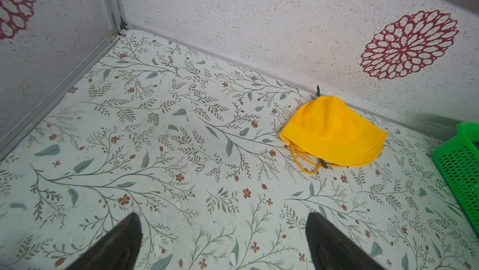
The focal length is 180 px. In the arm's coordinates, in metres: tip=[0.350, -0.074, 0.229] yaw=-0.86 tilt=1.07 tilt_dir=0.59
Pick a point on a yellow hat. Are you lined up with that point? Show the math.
Yellow hat: at (333, 135)
Where the gripper would land, going straight down: (197, 239)
Offset right in the image ≈ 0.295 m
Offset up in the image ≈ 0.197 m
Image right, in the arm's axes = (cos(yaw), sin(yaw)) = (cos(-0.86), sin(-0.86)) = (0.652, -0.758)
Image up, in the arm's axes = (-sin(yaw), cos(yaw)) = (0.758, 0.652)
Move = offset right · image right + offset up · image up = 0.295 · (0.652, -0.758) + 0.197 · (0.758, 0.652) = (0.342, -0.095) m
New position = tip + move = (0.350, -0.074) + (0.342, -0.095) = (0.692, -0.169) m
Length of the move = √(0.342² + (-0.095)²) = 0.355 m
Lined up (within 0.02 m)? 0.355 ≥ 0.02, so no
